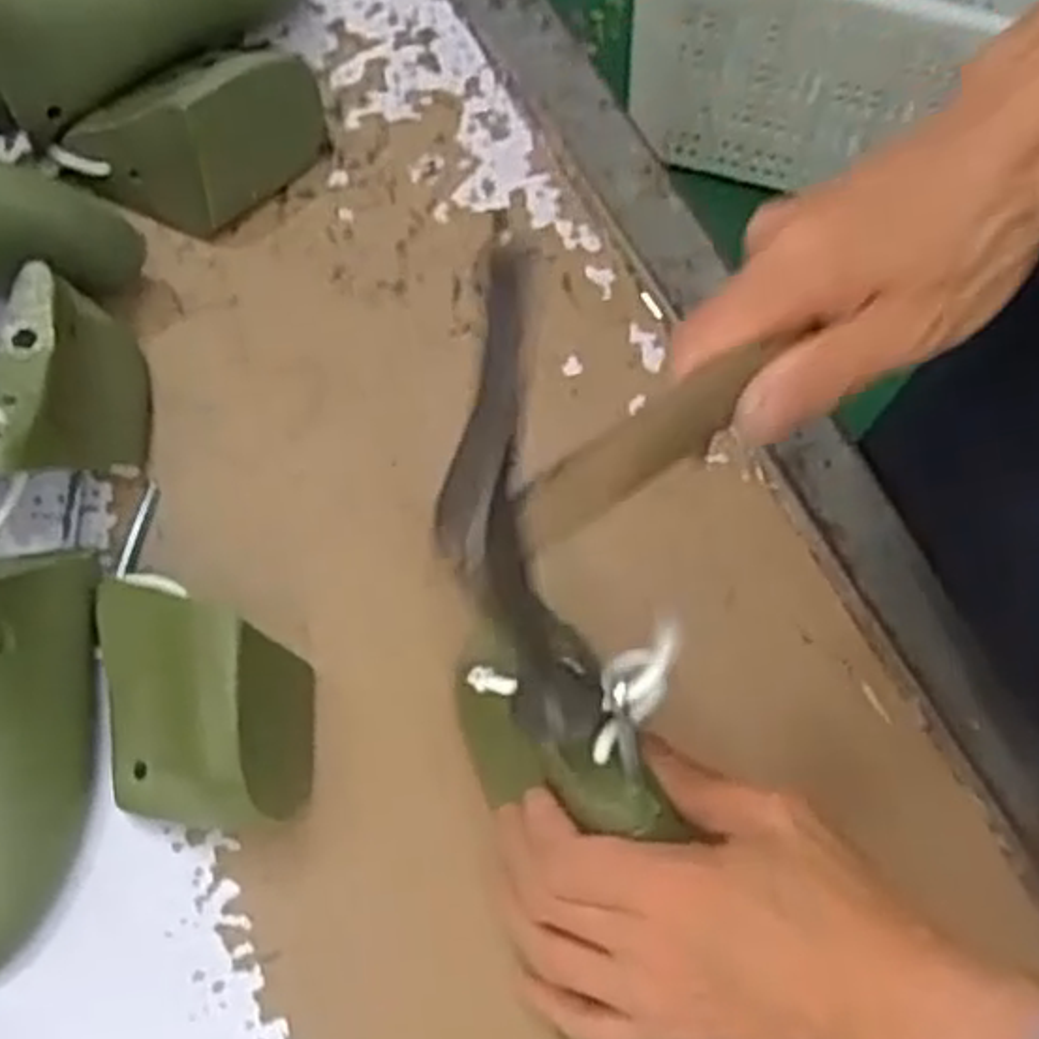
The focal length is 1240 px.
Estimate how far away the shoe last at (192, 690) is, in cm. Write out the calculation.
Edge pixels: (204, 598), (204, 833)
Physical size ~ 9.3 cm
Apparent size = 833 - 598 = 235 px
Depth = focal length * physical size / apparent size = 1240 * 9.3 / 235 = 49.1 cm
